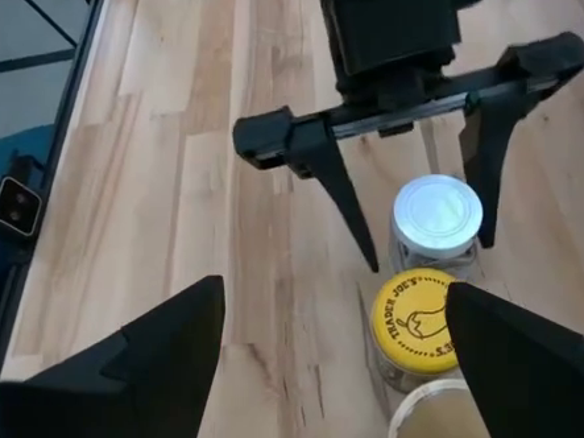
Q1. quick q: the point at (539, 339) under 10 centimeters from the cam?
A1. Yep

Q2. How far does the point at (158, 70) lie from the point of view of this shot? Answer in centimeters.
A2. Approx. 49 centimeters

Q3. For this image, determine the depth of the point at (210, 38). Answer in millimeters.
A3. Approx. 493 millimeters

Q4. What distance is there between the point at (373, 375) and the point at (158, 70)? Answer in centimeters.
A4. Approx. 39 centimeters

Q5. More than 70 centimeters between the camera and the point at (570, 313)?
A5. Nope

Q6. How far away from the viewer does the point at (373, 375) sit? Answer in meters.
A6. Approx. 0.29 meters

